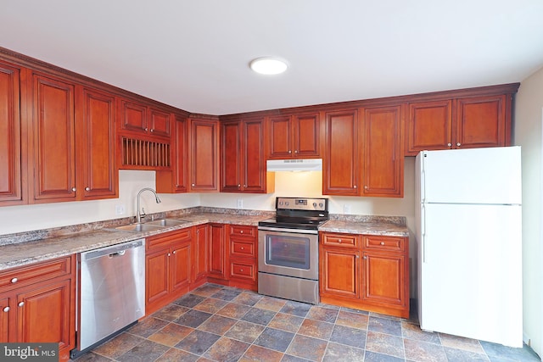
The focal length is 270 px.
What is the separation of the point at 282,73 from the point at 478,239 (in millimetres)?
2187

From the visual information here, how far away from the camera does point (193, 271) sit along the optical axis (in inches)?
136

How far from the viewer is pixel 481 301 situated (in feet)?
7.55

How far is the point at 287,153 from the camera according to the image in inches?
140

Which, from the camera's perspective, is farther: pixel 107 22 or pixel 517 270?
pixel 517 270

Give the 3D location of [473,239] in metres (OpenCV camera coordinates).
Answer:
(1.73, 0.50, 2.32)

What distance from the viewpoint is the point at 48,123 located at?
2.21 meters

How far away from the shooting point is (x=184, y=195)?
416cm

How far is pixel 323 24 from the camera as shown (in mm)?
1585

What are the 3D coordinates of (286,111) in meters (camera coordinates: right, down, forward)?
(0.19, -0.90, 3.50)

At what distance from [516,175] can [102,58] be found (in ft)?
11.1

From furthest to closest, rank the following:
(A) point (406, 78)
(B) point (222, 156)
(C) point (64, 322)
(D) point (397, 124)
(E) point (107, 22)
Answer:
(B) point (222, 156)
(D) point (397, 124)
(A) point (406, 78)
(C) point (64, 322)
(E) point (107, 22)

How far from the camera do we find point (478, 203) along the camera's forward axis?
91.1 inches

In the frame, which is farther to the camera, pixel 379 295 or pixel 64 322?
pixel 379 295

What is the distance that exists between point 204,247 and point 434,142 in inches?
120

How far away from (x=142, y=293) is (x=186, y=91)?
2.10m

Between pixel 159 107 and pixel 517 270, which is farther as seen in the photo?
pixel 159 107

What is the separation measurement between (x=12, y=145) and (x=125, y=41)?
3.90 feet

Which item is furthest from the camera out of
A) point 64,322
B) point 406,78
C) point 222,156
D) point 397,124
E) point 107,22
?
point 222,156

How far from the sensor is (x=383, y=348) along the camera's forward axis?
2279mm

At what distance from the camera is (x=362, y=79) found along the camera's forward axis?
8.08 feet

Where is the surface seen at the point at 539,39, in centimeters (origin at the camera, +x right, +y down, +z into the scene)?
(173, -92, 175)

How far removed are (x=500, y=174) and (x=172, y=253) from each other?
10.8ft
